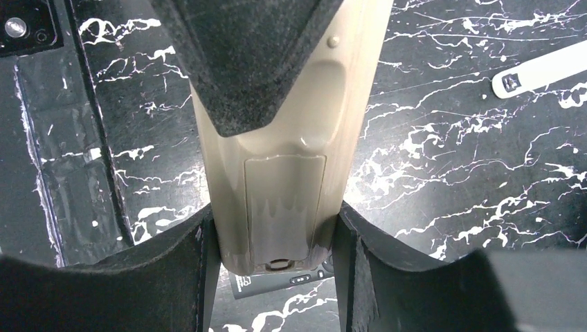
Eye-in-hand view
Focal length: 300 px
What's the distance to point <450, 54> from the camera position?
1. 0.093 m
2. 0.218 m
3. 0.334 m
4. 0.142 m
3.
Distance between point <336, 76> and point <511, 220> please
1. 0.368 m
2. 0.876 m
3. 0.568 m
1.
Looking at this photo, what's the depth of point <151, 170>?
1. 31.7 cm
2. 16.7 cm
1.
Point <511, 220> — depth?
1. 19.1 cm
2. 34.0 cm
2.
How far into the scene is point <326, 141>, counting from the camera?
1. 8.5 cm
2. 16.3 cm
1.
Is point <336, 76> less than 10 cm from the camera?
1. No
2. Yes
2.
